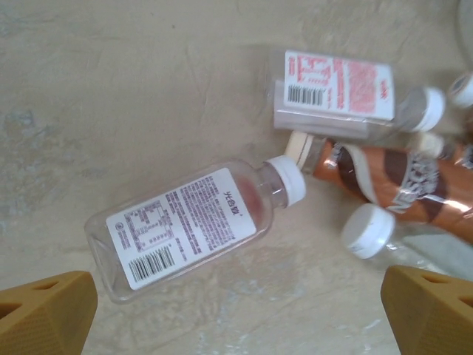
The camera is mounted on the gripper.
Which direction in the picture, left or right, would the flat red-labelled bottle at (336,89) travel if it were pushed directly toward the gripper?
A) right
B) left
B

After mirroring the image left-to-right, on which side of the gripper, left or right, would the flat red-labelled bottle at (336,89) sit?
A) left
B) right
A

